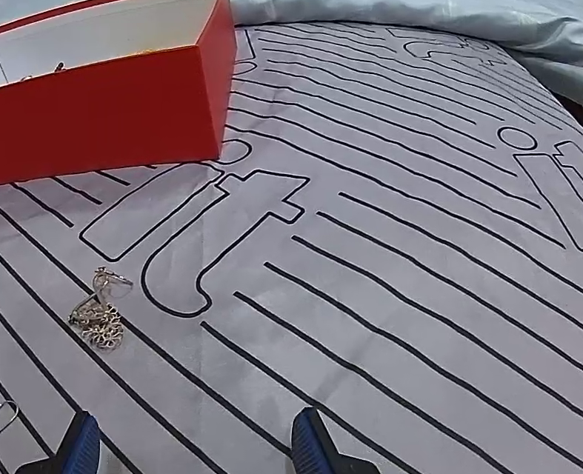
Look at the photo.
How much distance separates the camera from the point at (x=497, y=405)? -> 141 mm
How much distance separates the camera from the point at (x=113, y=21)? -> 344 mm
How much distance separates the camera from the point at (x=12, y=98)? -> 202 mm
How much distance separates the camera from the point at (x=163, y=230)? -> 205 mm
